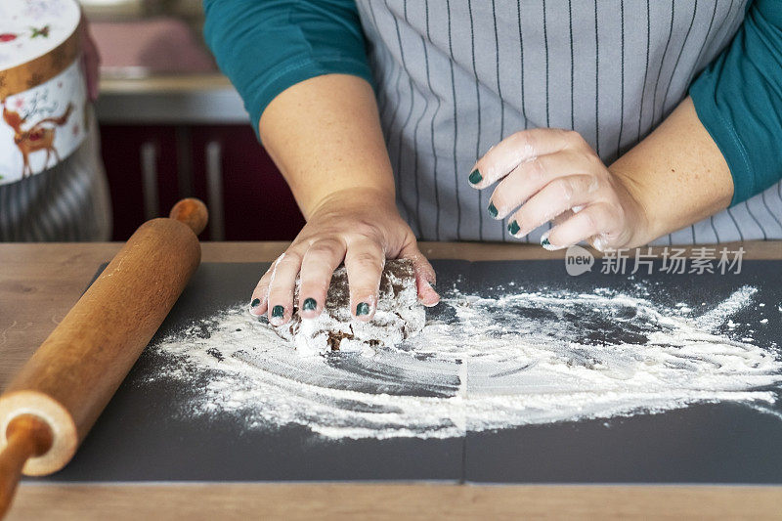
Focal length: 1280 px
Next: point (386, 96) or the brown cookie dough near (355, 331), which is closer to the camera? brown cookie dough near (355, 331)
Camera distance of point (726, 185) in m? 1.27
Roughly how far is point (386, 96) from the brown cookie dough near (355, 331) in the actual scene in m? 0.42
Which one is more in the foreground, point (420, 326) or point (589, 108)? point (420, 326)
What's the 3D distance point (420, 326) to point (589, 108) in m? 0.35
